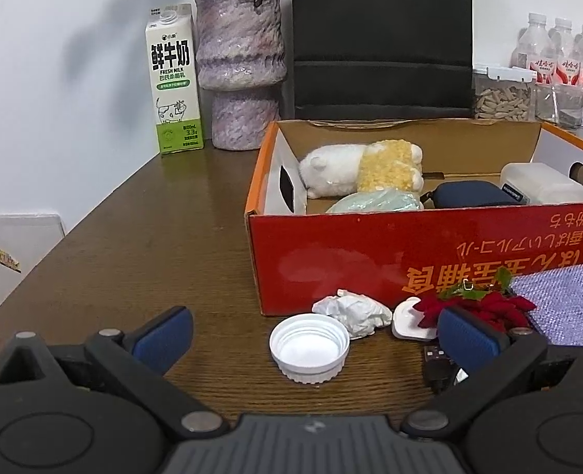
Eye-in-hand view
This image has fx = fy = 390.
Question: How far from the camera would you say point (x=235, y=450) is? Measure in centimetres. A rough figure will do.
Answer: 5

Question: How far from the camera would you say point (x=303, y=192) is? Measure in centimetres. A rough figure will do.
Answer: 38

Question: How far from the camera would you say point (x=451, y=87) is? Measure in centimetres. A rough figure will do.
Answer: 49

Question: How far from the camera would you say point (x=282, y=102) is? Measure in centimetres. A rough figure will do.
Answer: 58

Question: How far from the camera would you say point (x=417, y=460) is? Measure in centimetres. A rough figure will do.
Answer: 5

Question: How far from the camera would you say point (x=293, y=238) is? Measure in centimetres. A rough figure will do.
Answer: 21

